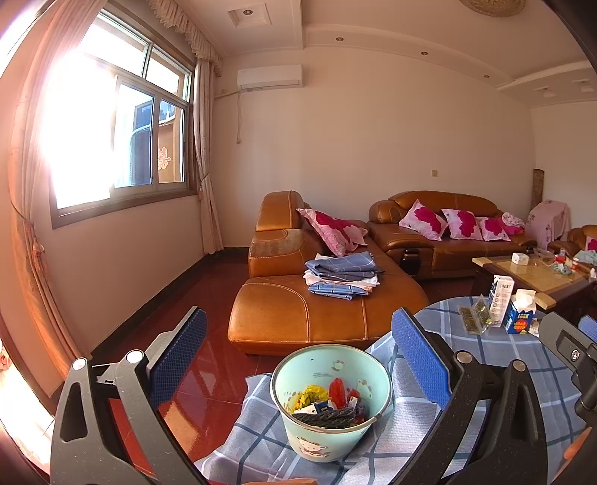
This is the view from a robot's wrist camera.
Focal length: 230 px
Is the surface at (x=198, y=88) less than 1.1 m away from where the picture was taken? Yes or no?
No
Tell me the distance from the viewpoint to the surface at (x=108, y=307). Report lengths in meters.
I'd estimate 1.07 m.
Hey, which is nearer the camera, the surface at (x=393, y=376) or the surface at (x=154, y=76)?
It's the surface at (x=393, y=376).
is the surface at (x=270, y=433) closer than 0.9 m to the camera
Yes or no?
Yes
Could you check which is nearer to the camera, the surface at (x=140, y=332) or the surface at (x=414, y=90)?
The surface at (x=140, y=332) is nearer.
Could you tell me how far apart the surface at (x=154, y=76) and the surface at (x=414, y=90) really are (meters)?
The distance is about 3.09 m.
